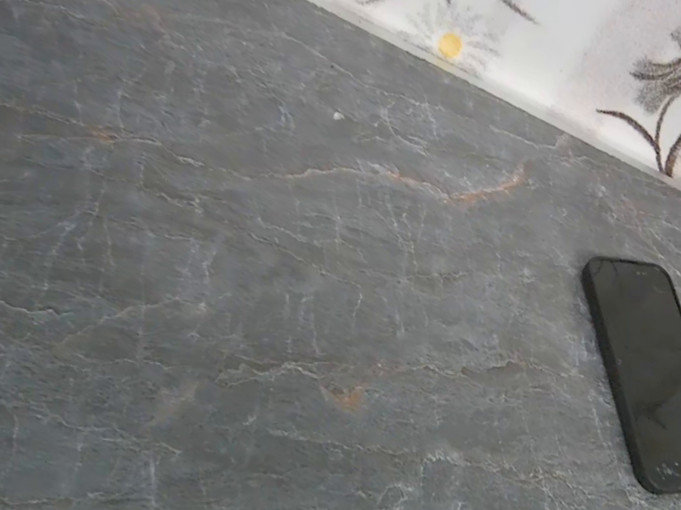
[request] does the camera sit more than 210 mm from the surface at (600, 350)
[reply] yes
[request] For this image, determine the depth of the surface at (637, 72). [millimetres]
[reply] Roughly 465 mm from the viewpoint.
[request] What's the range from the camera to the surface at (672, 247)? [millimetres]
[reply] About 431 mm from the camera.
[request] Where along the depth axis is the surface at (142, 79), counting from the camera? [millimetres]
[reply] It's 380 mm away.
